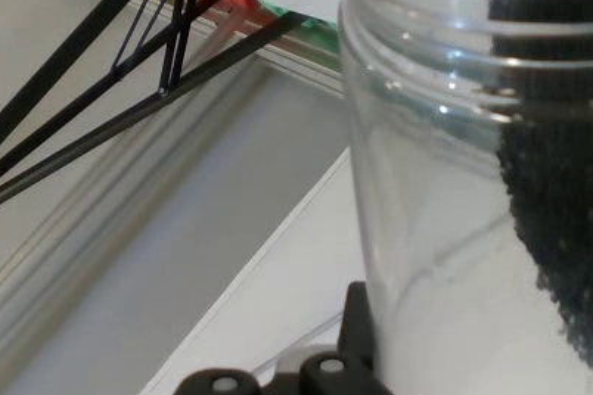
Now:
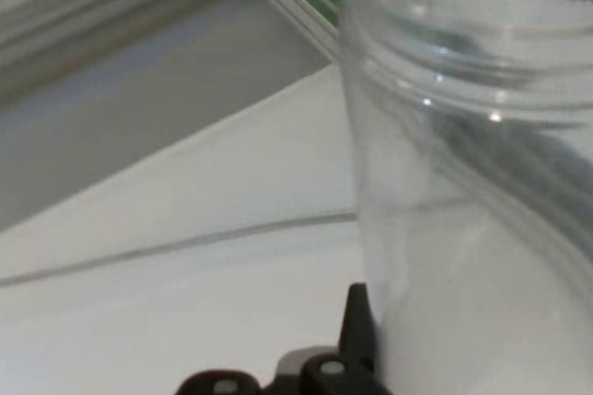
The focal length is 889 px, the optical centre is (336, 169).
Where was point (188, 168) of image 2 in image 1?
[277, 267]
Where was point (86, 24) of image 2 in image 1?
[145, 168]
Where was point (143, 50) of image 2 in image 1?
[204, 171]
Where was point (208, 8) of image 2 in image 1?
[247, 107]
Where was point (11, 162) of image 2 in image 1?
[124, 323]
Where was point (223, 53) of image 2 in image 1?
[273, 144]
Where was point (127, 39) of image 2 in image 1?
[186, 166]
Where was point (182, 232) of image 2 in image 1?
[292, 331]
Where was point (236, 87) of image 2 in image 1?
[295, 171]
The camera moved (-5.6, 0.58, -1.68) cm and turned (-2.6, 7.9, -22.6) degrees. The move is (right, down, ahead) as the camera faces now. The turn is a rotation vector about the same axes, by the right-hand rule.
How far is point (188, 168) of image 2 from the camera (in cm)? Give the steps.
In image 1: (277, 267)
Lens distortion: small
Without the rotation = (277, 267) rotated by (2.6, -7.9, 22.6) degrees = (129, 174)
Disparity in x = 129 − 188 = -59 px
Pixels from centre = 129 − 336 = -207 px
Depth = (focal length × move right − pixels from centre × move ahead) ÷ disparity = (889 × (-5.6) − (-207) × (-1.68)) ÷ (-59) = (-4978.4 − 347.76) ÷ (-59) = -5326.16 ÷ (-59) = 90.3 cm
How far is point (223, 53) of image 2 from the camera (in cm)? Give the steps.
In image 1: (273, 144)
Lens distortion: small
Without the rotation = (273, 144) rotated by (2.6, -7.9, 22.6) degrees = (174, 57)
Disparity in x = 174 − 223 = -49 px
Pixels from centre = 174 − 336 = -162 px
Depth = (focal length × move right − pixels from centre × move ahead) ÷ disparity = (889 × (-5.6) − (-162) × (-1.68)) ÷ (-49) = (-4978.4 − 272.16) ÷ (-49) = -5250.56 ÷ (-49) = 107.2 cm
